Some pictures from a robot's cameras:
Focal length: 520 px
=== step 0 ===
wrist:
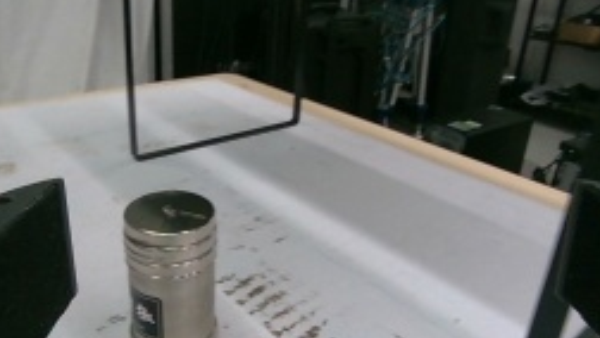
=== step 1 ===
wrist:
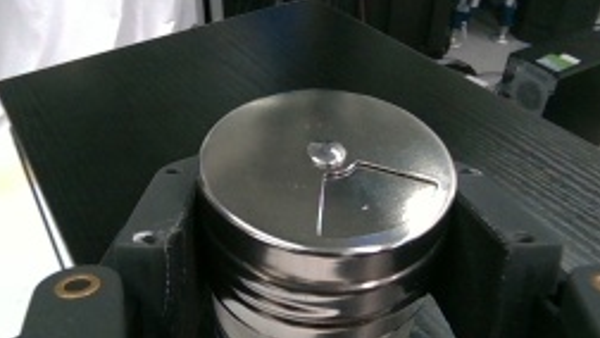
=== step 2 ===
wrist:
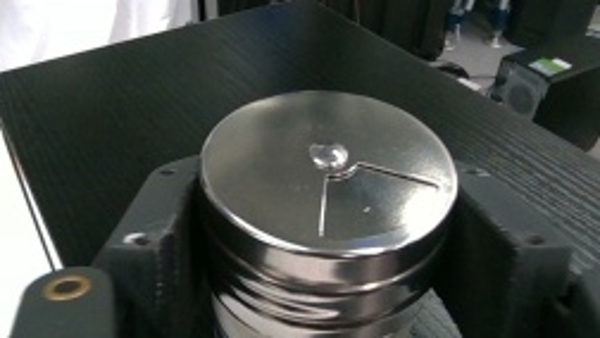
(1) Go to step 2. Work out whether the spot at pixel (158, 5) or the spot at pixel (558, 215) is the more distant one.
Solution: Farther: the spot at pixel (158, 5)
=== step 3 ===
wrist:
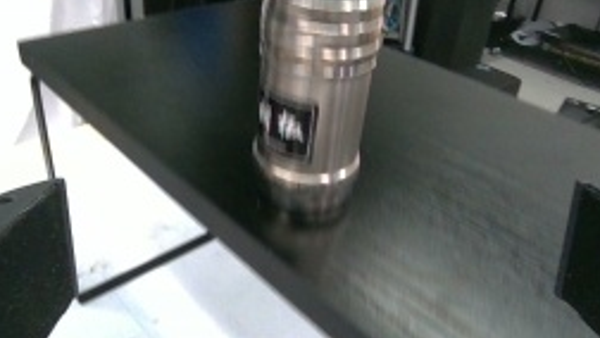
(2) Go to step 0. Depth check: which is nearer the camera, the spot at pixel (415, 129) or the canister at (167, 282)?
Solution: The canister at (167, 282) is the nearer one.
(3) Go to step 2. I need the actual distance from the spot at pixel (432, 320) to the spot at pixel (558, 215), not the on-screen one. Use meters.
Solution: I get 0.07 metres.
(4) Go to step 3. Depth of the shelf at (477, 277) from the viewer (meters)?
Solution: I'd say 0.18 metres.
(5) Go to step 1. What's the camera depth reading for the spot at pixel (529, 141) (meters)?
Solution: I'd say 0.22 metres.
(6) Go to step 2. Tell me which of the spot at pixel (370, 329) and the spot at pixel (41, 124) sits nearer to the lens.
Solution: That's the spot at pixel (370, 329).
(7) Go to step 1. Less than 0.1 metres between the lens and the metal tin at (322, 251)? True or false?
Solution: true
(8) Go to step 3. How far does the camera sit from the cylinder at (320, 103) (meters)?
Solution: I'd estimate 0.17 metres.
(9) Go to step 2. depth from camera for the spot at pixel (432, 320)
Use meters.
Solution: It's about 0.15 metres away.
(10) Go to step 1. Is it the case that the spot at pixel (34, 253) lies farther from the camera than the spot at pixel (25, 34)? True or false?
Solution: false
